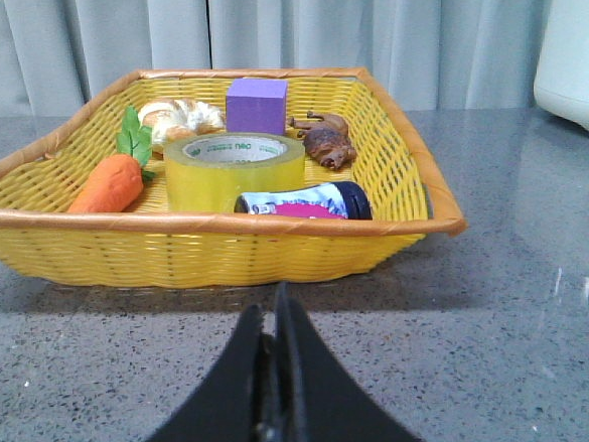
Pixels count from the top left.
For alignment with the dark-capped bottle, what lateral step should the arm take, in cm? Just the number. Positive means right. 2.2
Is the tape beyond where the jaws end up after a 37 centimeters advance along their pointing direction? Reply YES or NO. NO.
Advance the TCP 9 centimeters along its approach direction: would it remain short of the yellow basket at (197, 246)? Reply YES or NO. YES.
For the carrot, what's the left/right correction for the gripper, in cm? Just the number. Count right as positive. -12.3
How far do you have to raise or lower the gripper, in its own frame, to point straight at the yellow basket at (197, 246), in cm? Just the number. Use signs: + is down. 4.2
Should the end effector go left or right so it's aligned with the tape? left
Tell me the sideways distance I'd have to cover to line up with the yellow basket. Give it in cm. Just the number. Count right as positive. -3.9
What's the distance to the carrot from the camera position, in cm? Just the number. 38.2
